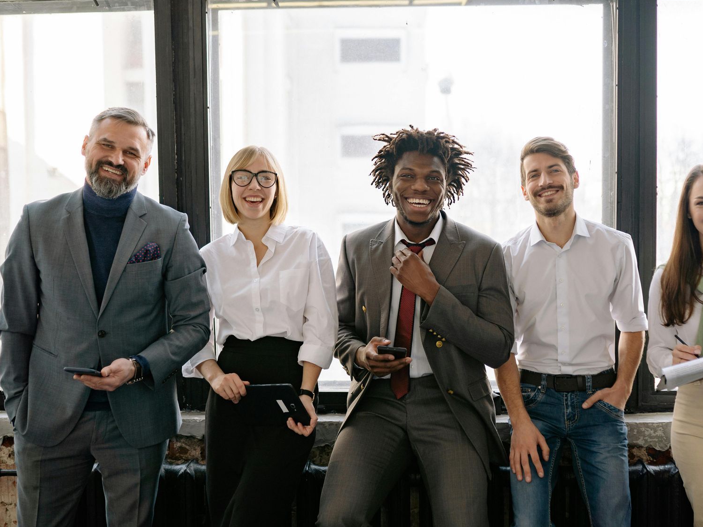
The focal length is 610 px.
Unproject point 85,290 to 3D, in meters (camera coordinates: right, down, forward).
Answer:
(-1.00, 0.10, 2.33)

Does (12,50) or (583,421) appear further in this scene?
(12,50)

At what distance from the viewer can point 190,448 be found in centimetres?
311

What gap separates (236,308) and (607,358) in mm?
1601

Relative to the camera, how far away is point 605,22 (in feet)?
9.96

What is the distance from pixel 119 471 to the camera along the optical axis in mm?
2353

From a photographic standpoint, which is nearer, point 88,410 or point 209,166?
point 88,410

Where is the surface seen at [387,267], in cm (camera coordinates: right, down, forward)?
(15, 2, 257)

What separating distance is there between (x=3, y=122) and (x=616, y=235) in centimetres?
312

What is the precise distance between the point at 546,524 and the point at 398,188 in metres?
1.47

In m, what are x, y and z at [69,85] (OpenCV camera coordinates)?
(-1.47, -0.93, 3.25)

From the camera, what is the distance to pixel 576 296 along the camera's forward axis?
2604mm

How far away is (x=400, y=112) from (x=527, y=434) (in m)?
1.68

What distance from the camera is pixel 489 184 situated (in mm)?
3119

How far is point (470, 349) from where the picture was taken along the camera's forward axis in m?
2.38

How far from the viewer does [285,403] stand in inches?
92.0

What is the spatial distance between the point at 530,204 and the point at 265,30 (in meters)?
1.63

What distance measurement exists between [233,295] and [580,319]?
1.47 meters

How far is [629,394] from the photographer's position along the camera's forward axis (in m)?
2.62

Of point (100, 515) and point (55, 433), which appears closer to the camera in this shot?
point (55, 433)

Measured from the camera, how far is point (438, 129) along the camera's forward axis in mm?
2758
